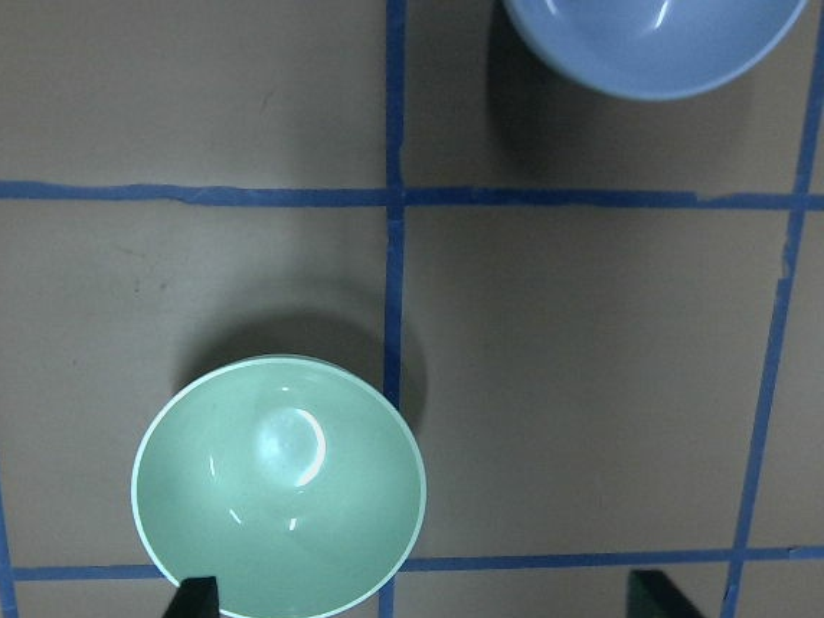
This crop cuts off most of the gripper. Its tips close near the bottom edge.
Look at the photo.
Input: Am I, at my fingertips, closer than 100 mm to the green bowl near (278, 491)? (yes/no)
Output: No.
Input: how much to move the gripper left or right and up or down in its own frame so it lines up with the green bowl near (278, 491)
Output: Left by 65 mm, down by 50 mm.
